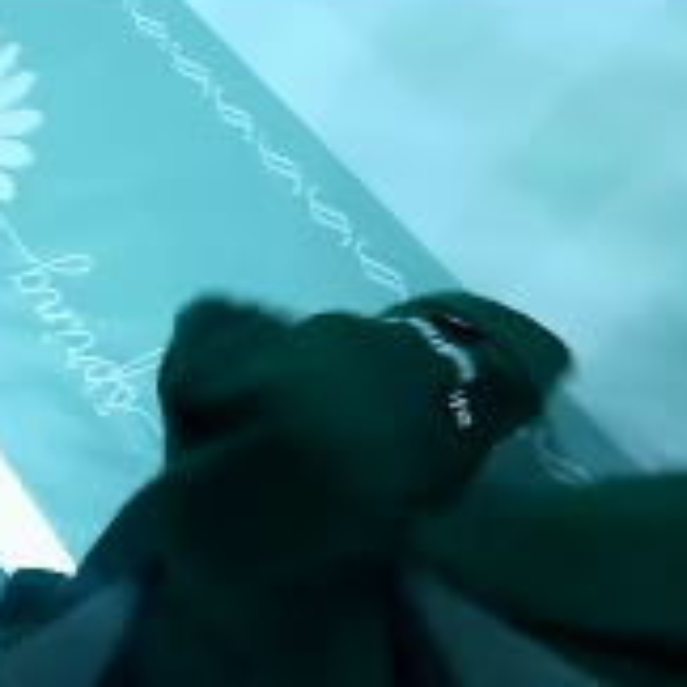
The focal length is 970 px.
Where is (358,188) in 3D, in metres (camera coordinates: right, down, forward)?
(0.006, -0.062, 0.399)

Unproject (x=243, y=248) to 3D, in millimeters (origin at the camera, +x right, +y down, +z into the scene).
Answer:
(-43, -41, 416)

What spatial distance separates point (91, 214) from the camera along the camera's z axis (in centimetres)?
45.4

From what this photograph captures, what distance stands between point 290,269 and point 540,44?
0.419 feet

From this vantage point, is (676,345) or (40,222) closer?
(676,345)

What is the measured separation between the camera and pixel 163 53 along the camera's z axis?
45.3 centimetres

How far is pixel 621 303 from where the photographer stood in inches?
13.75

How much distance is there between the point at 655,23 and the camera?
14.29 inches

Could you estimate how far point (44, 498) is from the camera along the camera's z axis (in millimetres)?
436

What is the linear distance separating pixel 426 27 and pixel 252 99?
0.080 meters

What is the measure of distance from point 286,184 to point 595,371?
0.494 feet

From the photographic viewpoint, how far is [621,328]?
347 mm

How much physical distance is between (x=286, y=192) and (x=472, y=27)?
97mm

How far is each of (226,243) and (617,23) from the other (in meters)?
0.173

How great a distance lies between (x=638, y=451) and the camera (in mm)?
338

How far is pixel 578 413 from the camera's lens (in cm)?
34.8

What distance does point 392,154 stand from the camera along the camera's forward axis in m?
0.396

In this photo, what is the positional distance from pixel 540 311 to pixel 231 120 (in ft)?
0.539

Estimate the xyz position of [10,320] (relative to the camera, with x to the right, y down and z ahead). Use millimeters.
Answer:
(-162, -12, 463)
